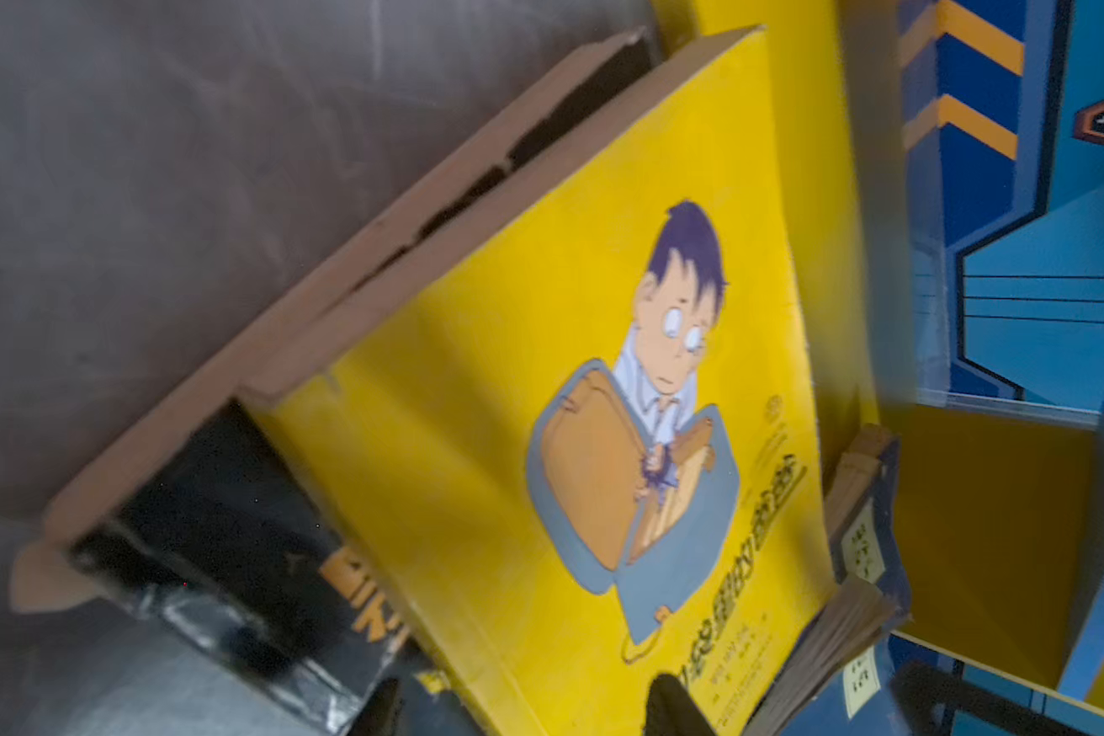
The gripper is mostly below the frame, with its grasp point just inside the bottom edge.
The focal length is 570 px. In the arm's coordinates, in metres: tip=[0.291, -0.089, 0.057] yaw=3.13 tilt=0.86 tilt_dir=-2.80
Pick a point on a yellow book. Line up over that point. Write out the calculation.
Yellow book: pixel (538, 414)
Where the gripper would land: (462, 668)
Gap right in the image ~ 0.018 m
Gap up in the image ~ 0.042 m
Image right, in the arm's axes = (cos(yaw), sin(yaw)) = (cos(3.13), sin(3.13)) = (-1.000, 0.012)
Image up, in the arm's axes = (-sin(yaw), cos(yaw)) = (-0.012, -1.000)
Move = gap right * image right + gap up * image up = 0.018 * (-1.000, 0.012) + 0.042 * (-0.012, -1.000) = (-0.019, -0.042) m
New position = tip + move = (0.291, -0.089) + (-0.019, -0.042) = (0.272, -0.131) m
Distance to move = sqrt((-0.019)**2 + (-0.042)**2) = 0.046 m
Lined up before moving (within 0.02 m)? 0.046 >= 0.02, so no
